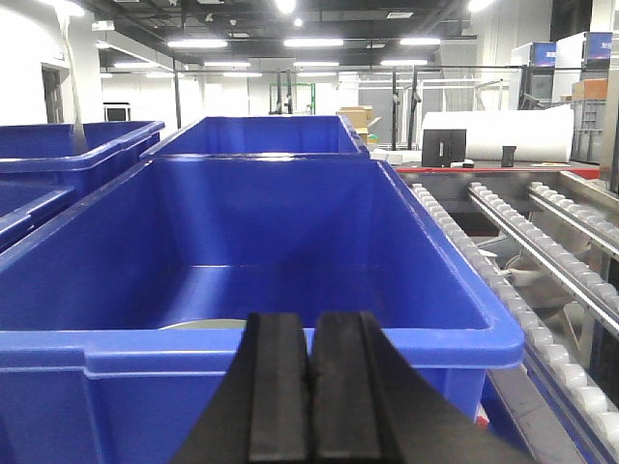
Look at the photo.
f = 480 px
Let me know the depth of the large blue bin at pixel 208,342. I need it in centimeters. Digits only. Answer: 26.7
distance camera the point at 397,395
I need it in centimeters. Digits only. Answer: 8.3
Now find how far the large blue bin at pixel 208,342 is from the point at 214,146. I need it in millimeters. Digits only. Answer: 914
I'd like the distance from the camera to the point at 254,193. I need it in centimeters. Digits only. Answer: 70.0
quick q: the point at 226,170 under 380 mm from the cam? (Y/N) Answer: N
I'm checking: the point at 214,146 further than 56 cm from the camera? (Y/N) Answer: Y
